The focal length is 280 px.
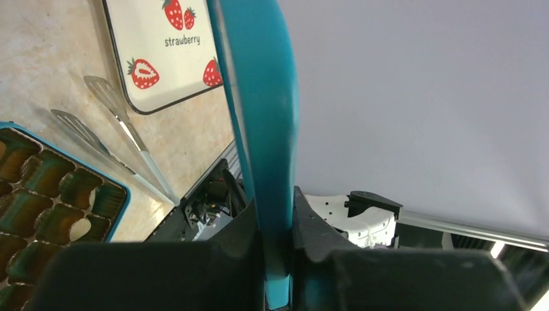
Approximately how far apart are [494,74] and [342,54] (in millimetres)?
341

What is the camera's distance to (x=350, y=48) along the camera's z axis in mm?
692

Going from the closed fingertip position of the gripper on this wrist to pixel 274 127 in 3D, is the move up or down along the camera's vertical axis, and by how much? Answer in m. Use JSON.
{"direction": "up", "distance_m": 0.026}

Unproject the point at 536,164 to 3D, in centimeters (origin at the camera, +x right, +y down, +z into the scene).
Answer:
(65.9, 2.4, 70.9)

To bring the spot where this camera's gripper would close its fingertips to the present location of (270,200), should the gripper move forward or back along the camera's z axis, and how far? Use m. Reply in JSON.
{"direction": "back", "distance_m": 0.066}

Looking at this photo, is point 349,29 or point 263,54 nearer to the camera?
point 263,54

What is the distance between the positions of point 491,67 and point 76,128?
2.610 ft

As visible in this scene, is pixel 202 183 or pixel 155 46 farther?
pixel 202 183

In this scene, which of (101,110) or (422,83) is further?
(422,83)

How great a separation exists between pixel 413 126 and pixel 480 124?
153 millimetres

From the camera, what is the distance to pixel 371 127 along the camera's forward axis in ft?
2.603

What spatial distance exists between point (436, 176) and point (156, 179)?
2.480 feet

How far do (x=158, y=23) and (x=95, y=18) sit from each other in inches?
4.52

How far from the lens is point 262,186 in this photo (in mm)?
80

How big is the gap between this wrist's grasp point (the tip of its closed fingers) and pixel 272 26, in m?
0.101

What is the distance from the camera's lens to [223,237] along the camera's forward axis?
82 mm

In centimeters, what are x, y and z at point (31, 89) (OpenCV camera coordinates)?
(-27.3, -7.2, 30.5)

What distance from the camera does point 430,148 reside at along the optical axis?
2.544 feet

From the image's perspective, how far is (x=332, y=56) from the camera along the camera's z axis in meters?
0.717

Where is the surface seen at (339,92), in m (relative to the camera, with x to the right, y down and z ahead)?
(0.165, -0.171, 0.766)

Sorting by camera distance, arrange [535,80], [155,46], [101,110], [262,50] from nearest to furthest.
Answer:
[262,50]
[101,110]
[155,46]
[535,80]

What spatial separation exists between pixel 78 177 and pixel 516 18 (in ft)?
2.645

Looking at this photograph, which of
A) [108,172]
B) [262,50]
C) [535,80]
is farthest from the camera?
[535,80]

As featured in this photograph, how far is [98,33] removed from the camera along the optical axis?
37.0 cm

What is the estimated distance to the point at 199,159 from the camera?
64.8 cm

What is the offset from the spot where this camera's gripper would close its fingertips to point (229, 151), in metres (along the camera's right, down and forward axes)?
(-0.139, -0.029, 0.637)

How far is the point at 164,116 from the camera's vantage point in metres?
0.518
